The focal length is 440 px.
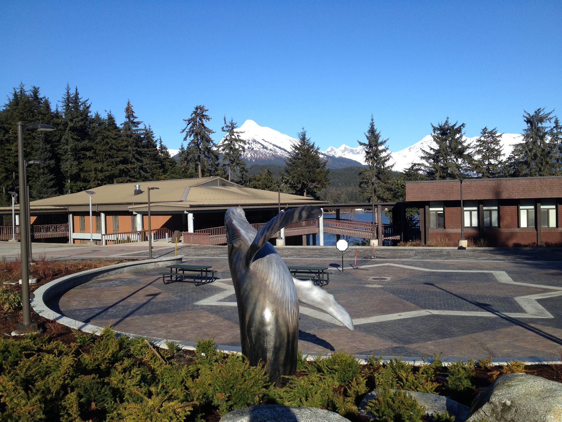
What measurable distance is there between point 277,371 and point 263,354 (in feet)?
1.01

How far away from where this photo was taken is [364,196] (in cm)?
6631

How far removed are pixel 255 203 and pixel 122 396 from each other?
104 feet

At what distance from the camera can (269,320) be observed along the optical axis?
5387 mm

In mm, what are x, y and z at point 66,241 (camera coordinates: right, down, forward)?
(-22968, 3273, 46875)

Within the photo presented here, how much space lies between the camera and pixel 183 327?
1042 cm

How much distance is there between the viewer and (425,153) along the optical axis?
6209 centimetres

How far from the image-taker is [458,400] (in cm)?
575

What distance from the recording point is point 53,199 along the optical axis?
47000mm

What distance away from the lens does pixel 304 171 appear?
223 feet

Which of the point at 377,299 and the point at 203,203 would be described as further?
the point at 203,203

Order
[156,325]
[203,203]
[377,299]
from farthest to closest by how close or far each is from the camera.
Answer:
[203,203]
[377,299]
[156,325]

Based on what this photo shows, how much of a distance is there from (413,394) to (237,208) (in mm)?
3579

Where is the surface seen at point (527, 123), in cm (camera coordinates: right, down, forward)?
(3377, -1202, 6009)

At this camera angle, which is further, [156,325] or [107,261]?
[107,261]

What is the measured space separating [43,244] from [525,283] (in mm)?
34144

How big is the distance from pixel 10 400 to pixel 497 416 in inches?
201

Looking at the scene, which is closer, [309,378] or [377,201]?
[309,378]

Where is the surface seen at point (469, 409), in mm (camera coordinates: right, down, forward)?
(2183, 2298, 5086)

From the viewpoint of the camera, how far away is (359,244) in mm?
34531

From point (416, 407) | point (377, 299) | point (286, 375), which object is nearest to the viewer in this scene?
point (416, 407)

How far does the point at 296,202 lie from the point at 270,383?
117 feet

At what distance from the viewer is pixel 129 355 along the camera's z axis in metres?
7.50
